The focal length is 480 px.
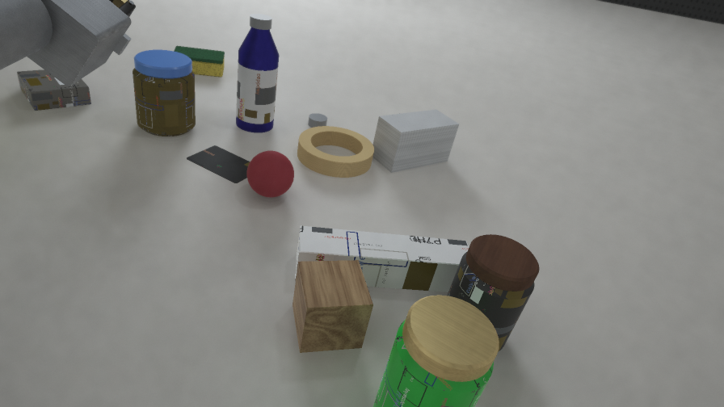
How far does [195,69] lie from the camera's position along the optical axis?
85.8 centimetres

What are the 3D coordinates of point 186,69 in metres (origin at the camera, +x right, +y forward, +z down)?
(-0.233, 0.630, -0.177)

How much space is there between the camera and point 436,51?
1.298 metres

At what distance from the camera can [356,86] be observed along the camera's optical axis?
96.5 cm

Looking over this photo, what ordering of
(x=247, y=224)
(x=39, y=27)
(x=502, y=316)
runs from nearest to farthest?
1. (x=39, y=27)
2. (x=502, y=316)
3. (x=247, y=224)

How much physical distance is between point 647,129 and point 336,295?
0.976 meters

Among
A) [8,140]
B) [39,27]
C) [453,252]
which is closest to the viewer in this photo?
[39,27]

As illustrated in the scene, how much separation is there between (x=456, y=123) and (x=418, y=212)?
179 millimetres

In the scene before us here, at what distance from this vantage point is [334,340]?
407 mm

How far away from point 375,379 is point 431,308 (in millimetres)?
126

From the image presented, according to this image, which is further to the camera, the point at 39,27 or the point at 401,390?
the point at 39,27

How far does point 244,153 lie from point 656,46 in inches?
79.29

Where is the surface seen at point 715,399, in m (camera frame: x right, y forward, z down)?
(0.332, 0.447, 0.184)

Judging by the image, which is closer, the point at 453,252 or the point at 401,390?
the point at 401,390

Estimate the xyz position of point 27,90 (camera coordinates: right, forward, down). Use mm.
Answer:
(-461, 657, -156)

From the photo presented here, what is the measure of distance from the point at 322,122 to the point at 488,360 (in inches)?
21.68

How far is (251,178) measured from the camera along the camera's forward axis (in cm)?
55.9

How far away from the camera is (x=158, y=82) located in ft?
2.016

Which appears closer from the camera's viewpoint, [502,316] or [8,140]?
[502,316]

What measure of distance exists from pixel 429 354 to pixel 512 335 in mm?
224

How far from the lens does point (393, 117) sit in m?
0.696

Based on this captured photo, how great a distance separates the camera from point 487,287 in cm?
39.6

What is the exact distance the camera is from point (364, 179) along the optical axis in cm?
66.4
